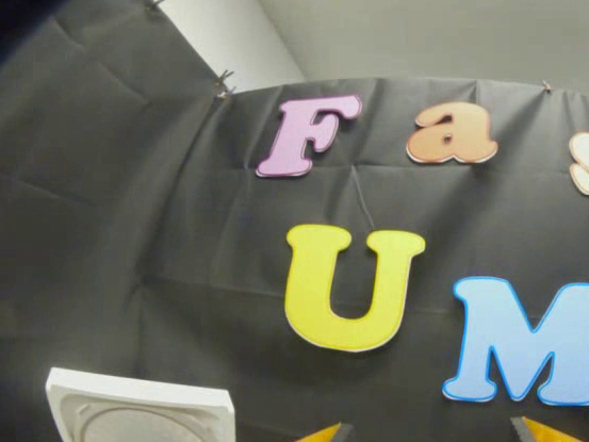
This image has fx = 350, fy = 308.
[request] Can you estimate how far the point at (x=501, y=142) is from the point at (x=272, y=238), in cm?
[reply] 69.2 cm.
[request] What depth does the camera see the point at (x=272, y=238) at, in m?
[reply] 0.935 m.
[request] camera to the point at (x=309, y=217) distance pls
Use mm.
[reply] 924 mm.
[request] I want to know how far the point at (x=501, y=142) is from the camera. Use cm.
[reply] 78.2 cm.
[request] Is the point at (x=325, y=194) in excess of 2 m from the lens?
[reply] Nope.
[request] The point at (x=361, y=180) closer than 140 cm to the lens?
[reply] Yep.
